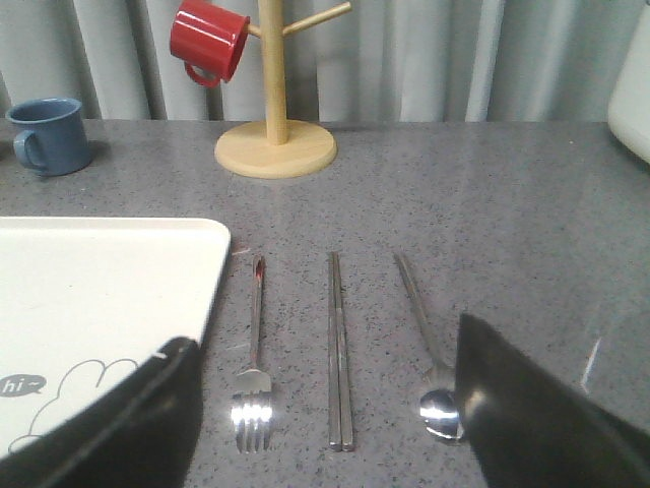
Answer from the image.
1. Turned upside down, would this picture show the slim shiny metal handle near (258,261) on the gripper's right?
Yes.
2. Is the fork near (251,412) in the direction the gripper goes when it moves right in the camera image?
No.
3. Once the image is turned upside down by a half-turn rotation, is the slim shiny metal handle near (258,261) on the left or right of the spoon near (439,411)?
Right.
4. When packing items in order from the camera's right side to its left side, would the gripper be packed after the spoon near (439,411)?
Yes.
